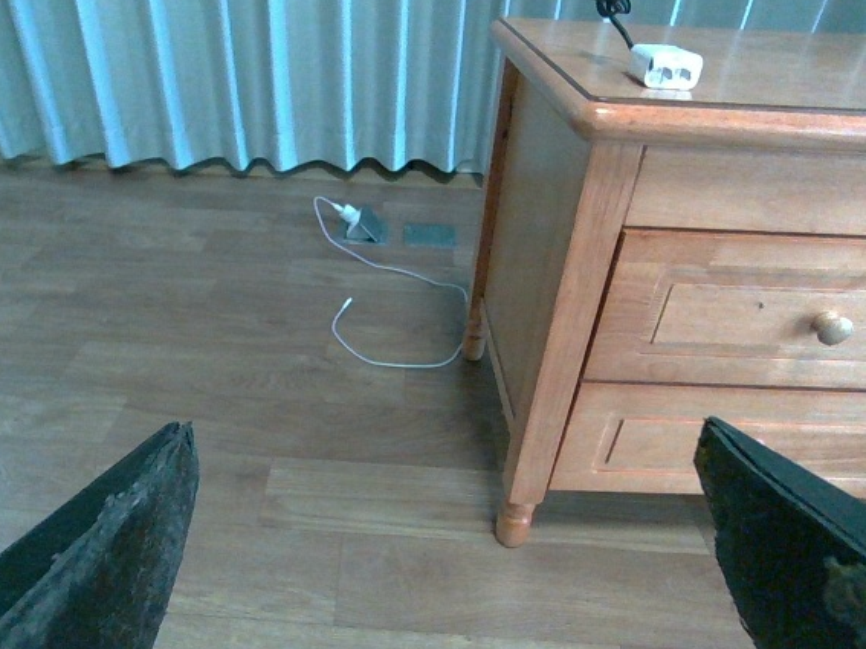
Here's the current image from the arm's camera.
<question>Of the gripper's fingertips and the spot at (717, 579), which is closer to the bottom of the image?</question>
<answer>The spot at (717, 579)</answer>
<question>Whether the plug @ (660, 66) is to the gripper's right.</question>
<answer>Yep</answer>
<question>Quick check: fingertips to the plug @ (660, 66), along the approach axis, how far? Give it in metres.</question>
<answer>0.383</answer>
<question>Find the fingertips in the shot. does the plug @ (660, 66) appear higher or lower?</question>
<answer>Higher</answer>
